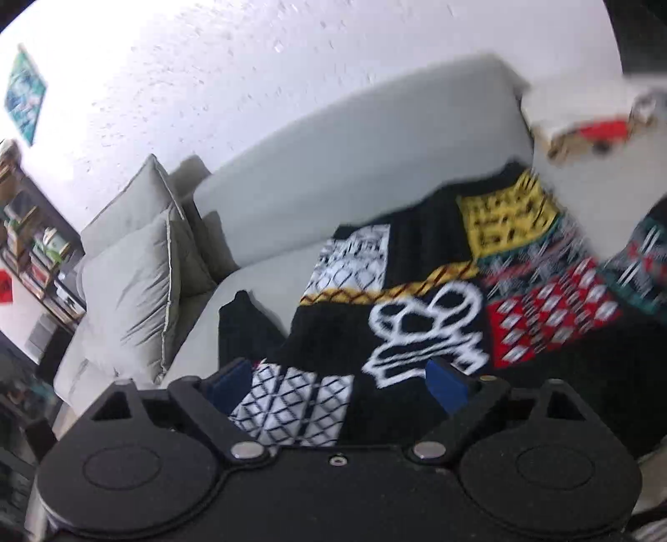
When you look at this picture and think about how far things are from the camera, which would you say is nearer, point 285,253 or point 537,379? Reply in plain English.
Point 537,379.
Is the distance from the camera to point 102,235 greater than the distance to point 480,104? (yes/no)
yes
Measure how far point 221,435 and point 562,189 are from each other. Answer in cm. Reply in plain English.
It comes to 51.4cm.
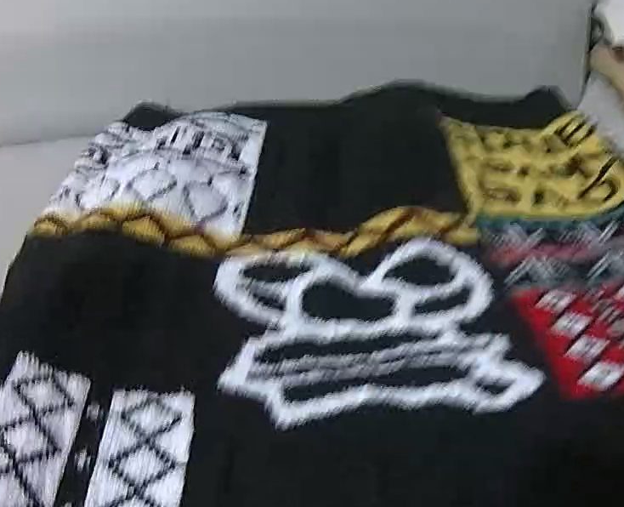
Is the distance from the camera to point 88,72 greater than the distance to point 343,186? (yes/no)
yes
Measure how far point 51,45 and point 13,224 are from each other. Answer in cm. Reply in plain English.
It comes to 23.3cm.
